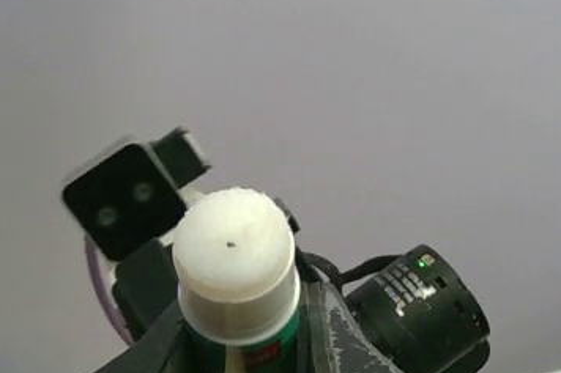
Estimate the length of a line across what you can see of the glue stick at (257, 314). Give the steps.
True span ≈ 1.7 cm
Endpoints: (189, 323), (296, 310)
Apparent span = √((296 − 189)² + (323 − 310)²) = 108 px
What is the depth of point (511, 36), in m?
0.717
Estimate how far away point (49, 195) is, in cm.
78.3
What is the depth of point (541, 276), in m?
0.760
